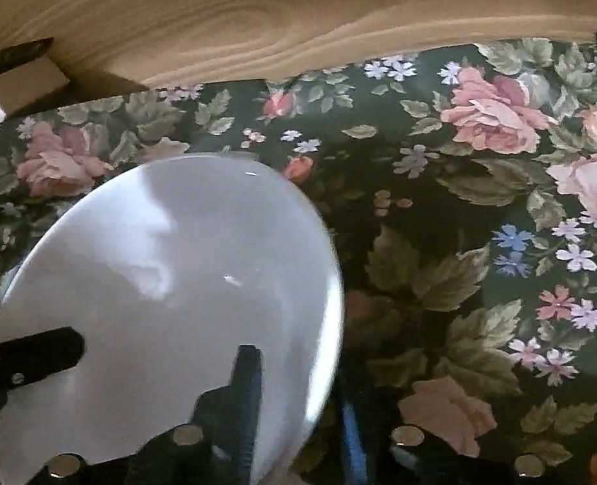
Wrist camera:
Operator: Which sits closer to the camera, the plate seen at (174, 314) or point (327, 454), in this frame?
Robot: point (327, 454)
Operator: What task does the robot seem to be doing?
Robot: Grasping a white dish by its rim
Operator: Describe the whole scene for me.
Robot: A shiny white dish sits on a dark green surface printed with pink roses, leaves and small flowers. Black gripper parts with round metal fasteners reach in from the bottom and left, with one finger over the dish and another just outside its rim. A strip of light wood grain runs along the top, with a small brown object in the upper left corner.
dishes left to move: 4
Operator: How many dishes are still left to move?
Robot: There are 4 dishes left to move.
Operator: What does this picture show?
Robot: A black gripper is at the rim of a white dish on a dark green floral surface.
